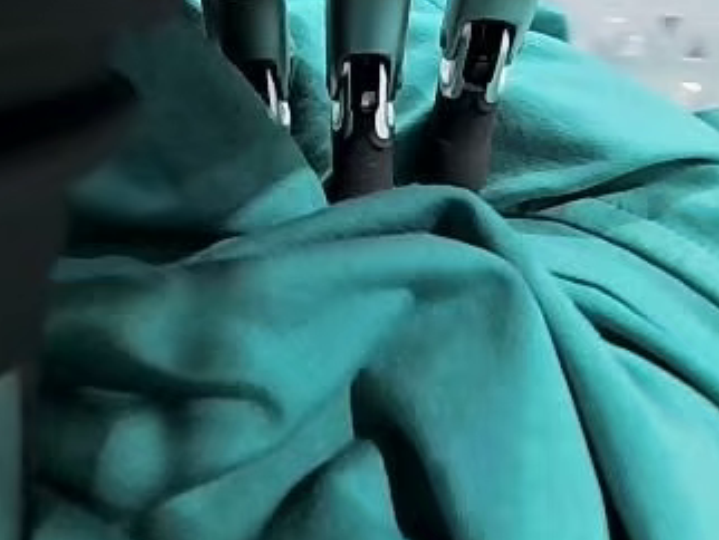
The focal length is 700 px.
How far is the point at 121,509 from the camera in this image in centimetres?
8.0

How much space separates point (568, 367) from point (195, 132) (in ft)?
0.20

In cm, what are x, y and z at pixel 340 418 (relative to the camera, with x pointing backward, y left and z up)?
(-8.5, 0.2, -1.8)

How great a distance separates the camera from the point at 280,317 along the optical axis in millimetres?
85

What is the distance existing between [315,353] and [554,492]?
0.03m

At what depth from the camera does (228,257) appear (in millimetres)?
89

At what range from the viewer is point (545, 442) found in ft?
0.27

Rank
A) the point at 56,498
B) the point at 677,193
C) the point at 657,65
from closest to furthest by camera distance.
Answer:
the point at 56,498 < the point at 677,193 < the point at 657,65

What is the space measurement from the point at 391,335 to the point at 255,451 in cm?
2.2

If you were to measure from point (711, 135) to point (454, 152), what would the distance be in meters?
0.05

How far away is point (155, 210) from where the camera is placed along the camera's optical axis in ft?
0.32

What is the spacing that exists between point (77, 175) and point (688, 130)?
12.4cm

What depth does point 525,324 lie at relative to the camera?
90 mm

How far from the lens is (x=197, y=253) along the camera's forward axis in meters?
0.10

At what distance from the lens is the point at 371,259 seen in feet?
0.30

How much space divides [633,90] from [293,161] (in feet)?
0.27

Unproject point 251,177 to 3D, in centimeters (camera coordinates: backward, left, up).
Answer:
(-10.2, 1.6, 1.4)

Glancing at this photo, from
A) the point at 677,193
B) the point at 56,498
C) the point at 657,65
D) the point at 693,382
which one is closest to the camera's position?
the point at 56,498

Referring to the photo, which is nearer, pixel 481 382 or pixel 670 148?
pixel 481 382

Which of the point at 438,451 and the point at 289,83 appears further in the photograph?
the point at 289,83

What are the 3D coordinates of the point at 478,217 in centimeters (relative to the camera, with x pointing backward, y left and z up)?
(-10.5, -1.7, 0.8)

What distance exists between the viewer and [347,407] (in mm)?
86
